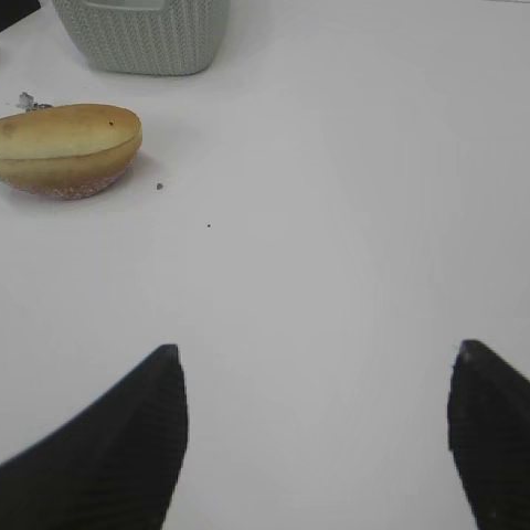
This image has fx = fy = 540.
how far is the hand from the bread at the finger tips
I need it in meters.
0.333
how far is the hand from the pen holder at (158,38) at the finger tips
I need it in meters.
0.441
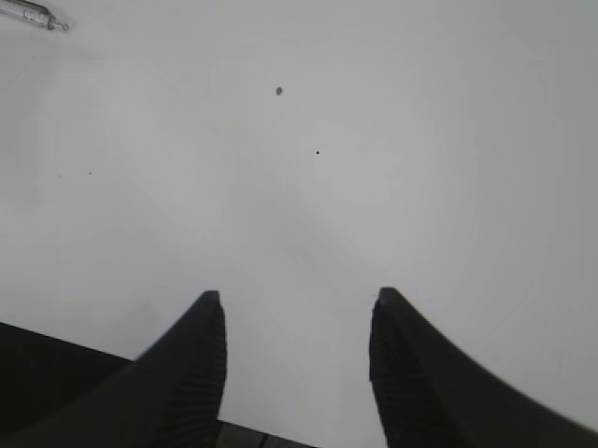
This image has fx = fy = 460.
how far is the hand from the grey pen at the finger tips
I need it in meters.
0.346
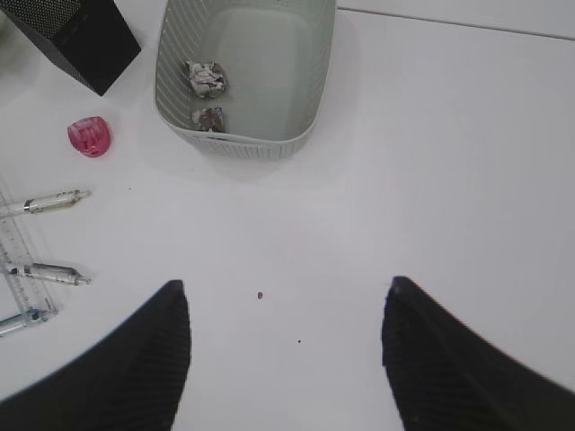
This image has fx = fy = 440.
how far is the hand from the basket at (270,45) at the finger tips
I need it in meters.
0.430
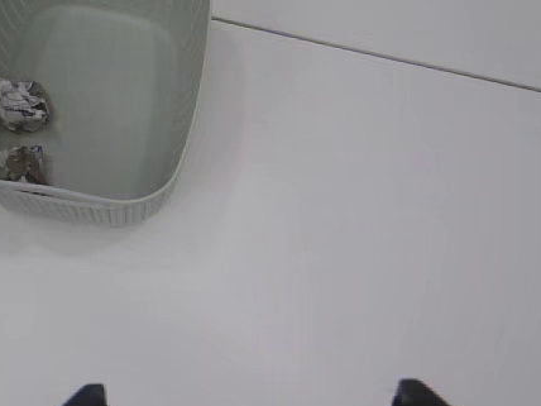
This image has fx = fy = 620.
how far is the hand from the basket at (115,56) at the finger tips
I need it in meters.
0.440
